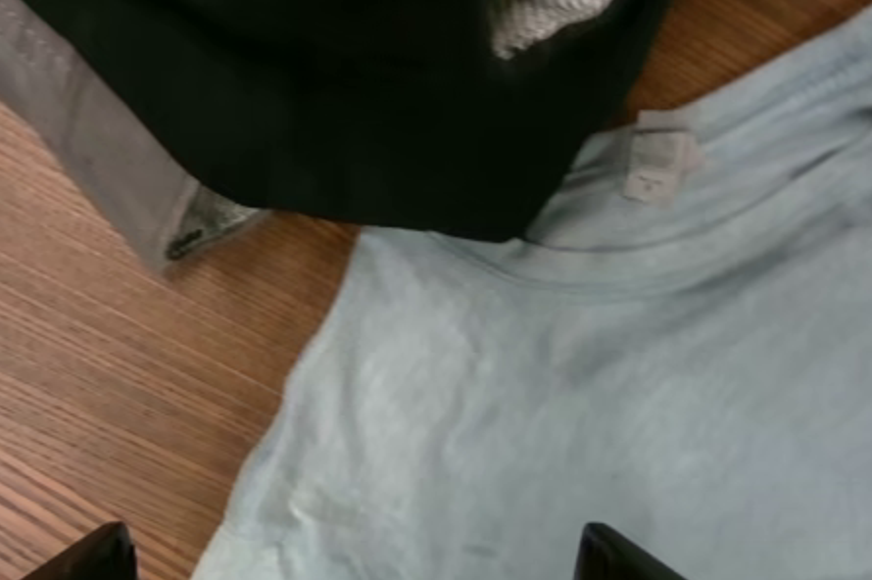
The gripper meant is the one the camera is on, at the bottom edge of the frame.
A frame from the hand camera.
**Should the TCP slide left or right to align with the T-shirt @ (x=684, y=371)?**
For alignment with the T-shirt @ (x=684, y=371), the direction of travel is right.

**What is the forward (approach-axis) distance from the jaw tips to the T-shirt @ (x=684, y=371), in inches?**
Depth-wise, along the approach, the T-shirt @ (x=684, y=371) lies in front of the fingers by 5.2 inches.

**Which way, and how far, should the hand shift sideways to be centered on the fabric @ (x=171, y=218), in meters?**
The left/right gap between the gripper fingers and the fabric @ (x=171, y=218) measures 0.047 meters to the left.

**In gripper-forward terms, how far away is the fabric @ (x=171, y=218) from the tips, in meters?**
The fabric @ (x=171, y=218) lies ahead of the gripper tips, along the gripper axis, by 0.083 meters.

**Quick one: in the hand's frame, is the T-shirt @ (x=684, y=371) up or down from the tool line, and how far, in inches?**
The TCP, moving up or down in the end effector's frame to center on the T-shirt @ (x=684, y=371), needs to go 1.7 inches down.

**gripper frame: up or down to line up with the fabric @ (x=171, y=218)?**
To aim directly at the fabric @ (x=171, y=218), the end effector must shift, in its own frame, up.

